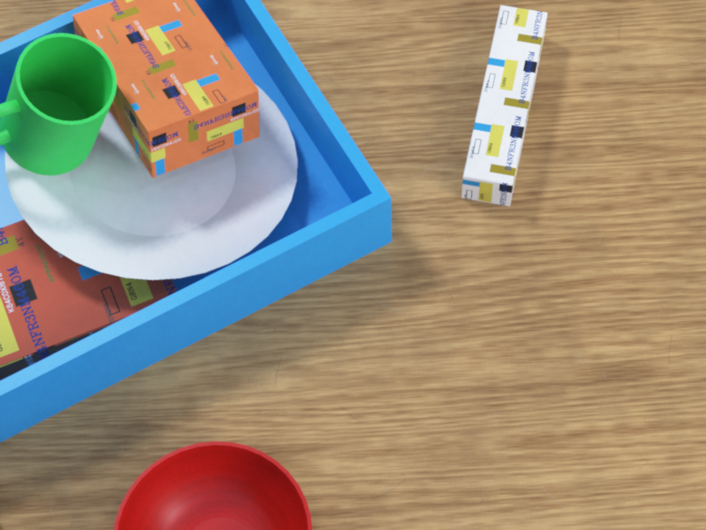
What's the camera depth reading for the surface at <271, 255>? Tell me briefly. The surface at <271, 255> appears at a camera distance of 1.23 metres.
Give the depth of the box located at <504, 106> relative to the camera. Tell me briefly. The box located at <504, 106> appears at a camera distance of 1.34 metres.
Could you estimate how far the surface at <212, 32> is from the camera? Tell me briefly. The surface at <212, 32> sits 1.31 metres from the camera.
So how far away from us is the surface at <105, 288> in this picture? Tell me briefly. The distance between the lens and the surface at <105, 288> is 1.28 metres.
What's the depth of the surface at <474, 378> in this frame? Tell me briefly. The surface at <474, 378> appears at a camera distance of 1.26 metres.
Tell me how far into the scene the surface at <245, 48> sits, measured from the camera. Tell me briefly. Measured from the camera, the surface at <245, 48> is 1.41 metres away.
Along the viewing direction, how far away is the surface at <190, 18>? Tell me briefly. The z-distance from the camera to the surface at <190, 18> is 1.32 metres.
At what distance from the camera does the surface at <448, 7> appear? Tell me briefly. Looking through the camera, the surface at <448, 7> is about 1.43 metres away.
